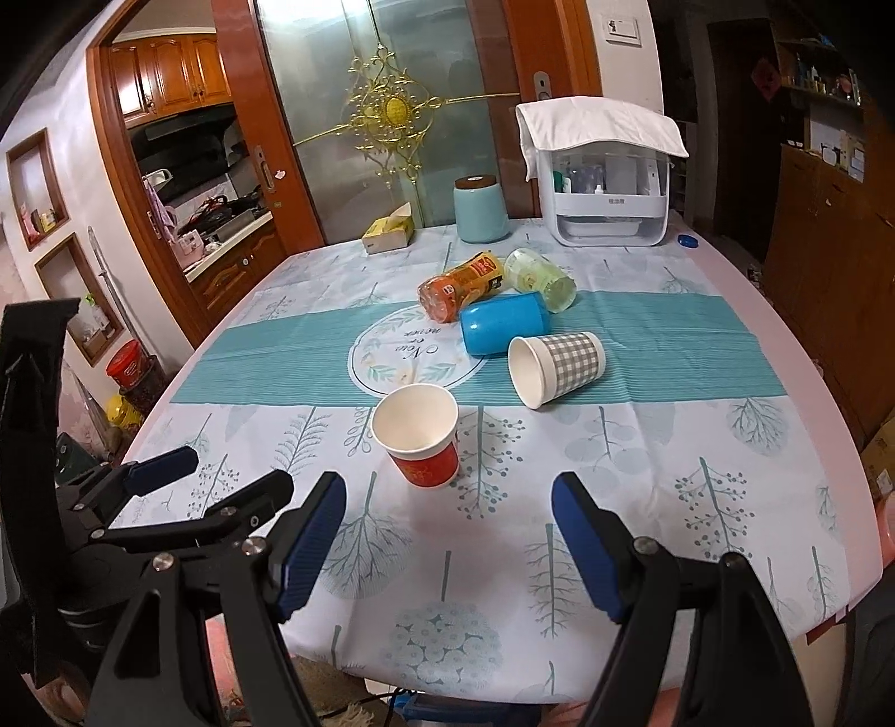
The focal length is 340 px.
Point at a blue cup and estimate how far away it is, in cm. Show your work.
Location: (489, 324)
Edge pixels: (463, 336), (547, 311)
Size in the image = sqrt((547 - 463)^2 + (336 - 311)^2) = 88 px
True size ≈ 10.0 cm
Distance = focal length * true size / size in the image = 340 * 10.0 / 88 = 38.6 cm
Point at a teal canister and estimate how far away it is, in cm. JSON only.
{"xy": [480, 210], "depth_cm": 61.6}
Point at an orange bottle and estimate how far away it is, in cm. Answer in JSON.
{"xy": [470, 281], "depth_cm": 46.6}
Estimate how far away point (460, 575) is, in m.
0.239
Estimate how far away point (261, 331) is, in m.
0.585
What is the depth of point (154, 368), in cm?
108.2
